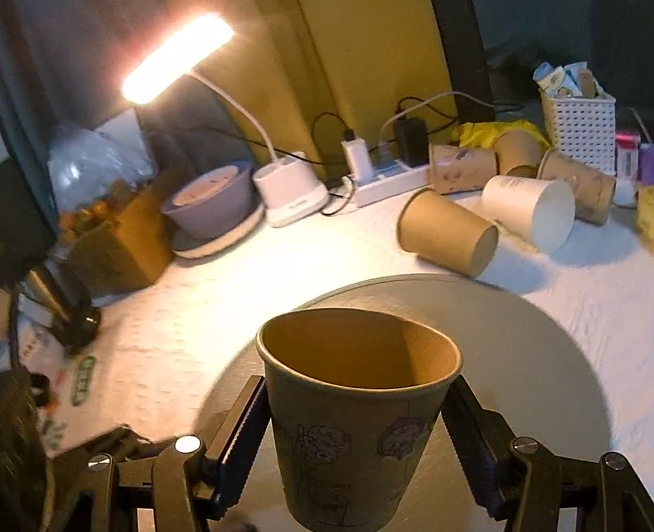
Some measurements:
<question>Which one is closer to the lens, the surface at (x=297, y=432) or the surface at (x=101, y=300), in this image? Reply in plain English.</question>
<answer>In the comparison between the surface at (x=297, y=432) and the surface at (x=101, y=300), the closer to the camera is the surface at (x=297, y=432).</answer>
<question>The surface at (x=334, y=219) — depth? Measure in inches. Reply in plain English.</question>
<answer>The distance from the camera to the surface at (x=334, y=219) is 17.9 inches.</answer>
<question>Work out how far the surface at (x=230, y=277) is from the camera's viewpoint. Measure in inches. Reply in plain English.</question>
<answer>From the lens, the surface at (x=230, y=277) is about 16.6 inches away.</answer>
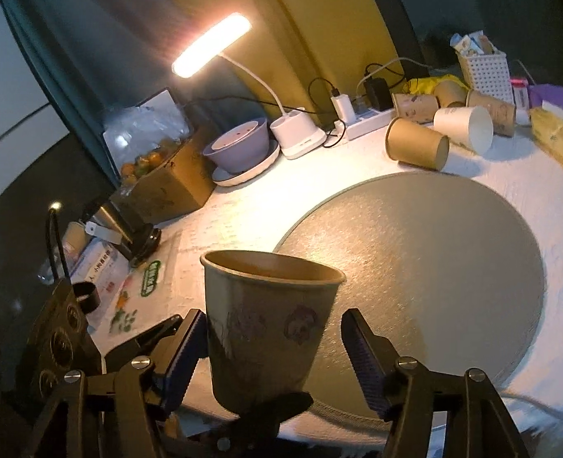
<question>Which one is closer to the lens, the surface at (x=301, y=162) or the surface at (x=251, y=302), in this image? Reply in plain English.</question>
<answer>In the comparison between the surface at (x=301, y=162) and the surface at (x=251, y=302), the closer to the camera is the surface at (x=251, y=302).</answer>
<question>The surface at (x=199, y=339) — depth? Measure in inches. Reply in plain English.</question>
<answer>The distance from the camera to the surface at (x=199, y=339) is 3.8 inches.</answer>
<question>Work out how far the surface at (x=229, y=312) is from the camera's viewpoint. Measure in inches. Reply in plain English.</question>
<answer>From the lens, the surface at (x=229, y=312) is about 3.6 inches away.</answer>
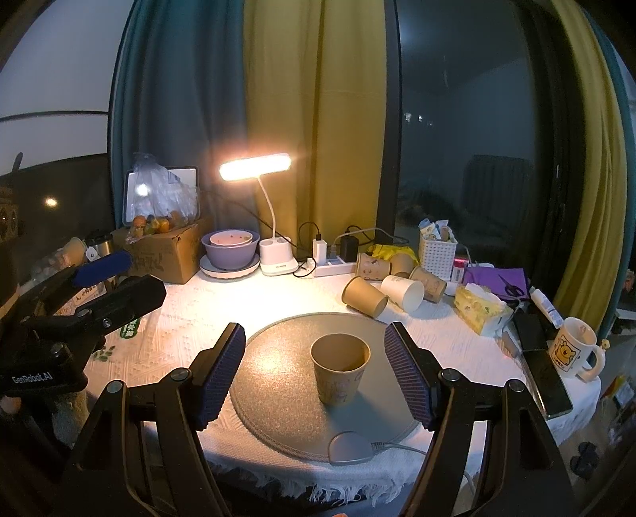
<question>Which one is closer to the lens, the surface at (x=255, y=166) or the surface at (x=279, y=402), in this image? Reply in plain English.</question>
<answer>In the comparison between the surface at (x=255, y=166) and the surface at (x=279, y=402), the closer to the camera is the surface at (x=279, y=402).</answer>
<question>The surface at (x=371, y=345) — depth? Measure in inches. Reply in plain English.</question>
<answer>The distance from the camera to the surface at (x=371, y=345) is 15.8 inches.</answer>
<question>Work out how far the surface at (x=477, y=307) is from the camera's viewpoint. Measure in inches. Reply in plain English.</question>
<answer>From the lens, the surface at (x=477, y=307) is about 16.1 inches away.</answer>
